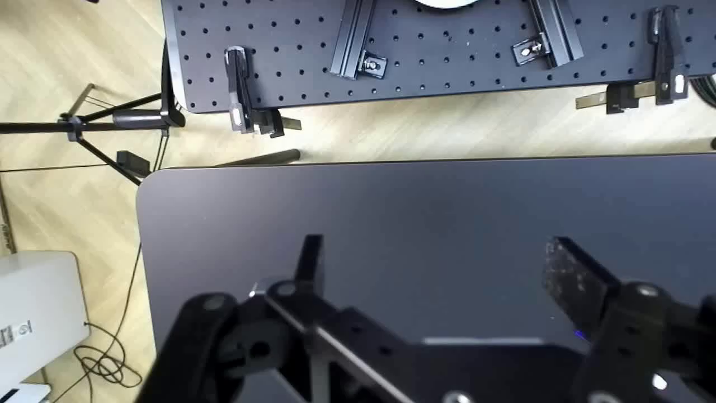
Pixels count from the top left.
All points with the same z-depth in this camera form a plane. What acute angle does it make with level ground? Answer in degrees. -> 12
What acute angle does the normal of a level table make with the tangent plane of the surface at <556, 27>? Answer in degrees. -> 78
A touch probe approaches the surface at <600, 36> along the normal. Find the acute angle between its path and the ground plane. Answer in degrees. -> 88
